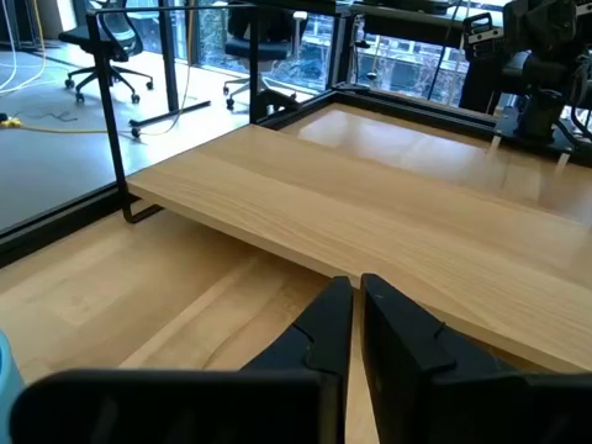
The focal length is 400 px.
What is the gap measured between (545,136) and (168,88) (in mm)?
2254

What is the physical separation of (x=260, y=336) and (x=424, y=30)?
105.6 cm

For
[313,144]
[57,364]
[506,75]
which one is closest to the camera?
[57,364]

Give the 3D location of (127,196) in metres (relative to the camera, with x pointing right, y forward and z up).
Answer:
(-0.153, 0.374, 0.023)

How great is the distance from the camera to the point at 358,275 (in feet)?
0.940

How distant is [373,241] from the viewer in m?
0.323

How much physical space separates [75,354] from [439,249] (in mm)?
272

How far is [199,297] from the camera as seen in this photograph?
1.010 feet

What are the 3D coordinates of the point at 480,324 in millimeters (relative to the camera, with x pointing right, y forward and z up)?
(121, 254, -68)

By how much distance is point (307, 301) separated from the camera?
30.9 centimetres

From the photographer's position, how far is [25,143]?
2.133 meters

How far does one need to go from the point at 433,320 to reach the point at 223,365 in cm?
21.0

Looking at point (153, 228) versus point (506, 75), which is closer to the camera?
point (153, 228)

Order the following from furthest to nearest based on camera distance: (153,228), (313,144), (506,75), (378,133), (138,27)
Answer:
(138,27)
(506,75)
(378,133)
(313,144)
(153,228)

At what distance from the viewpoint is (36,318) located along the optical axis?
28.4 centimetres

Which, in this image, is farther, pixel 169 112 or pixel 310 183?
pixel 169 112

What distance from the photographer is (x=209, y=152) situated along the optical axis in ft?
1.446

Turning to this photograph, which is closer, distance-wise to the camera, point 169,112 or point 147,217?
point 147,217

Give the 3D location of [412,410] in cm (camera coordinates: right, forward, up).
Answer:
(1.9, 6.3, -3.0)

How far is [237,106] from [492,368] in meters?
2.732

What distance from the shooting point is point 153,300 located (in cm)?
30.4

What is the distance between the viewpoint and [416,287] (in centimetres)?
28.0

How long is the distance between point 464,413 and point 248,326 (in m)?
0.255
